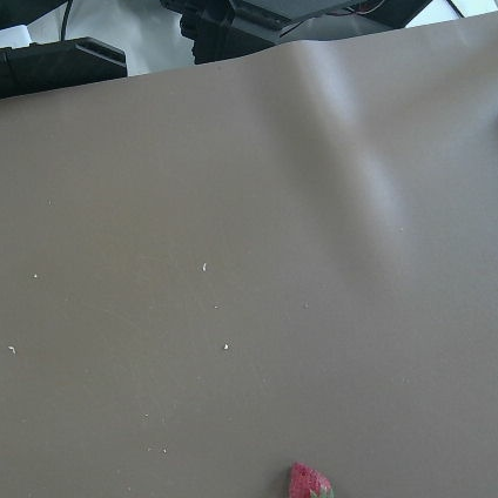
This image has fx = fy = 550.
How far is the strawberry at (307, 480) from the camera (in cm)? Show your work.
True span ≈ 2.8 cm
Edge pixels: (290, 480), (327, 480)
Span in pixels = 327 − 290 = 37 px
Distance = focal length × true span ÷ span in pixels = 550 × 2.8 ÷ 37 = 41.6 cm
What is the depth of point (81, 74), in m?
0.526
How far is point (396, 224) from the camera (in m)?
0.515
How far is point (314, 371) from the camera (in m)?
0.466
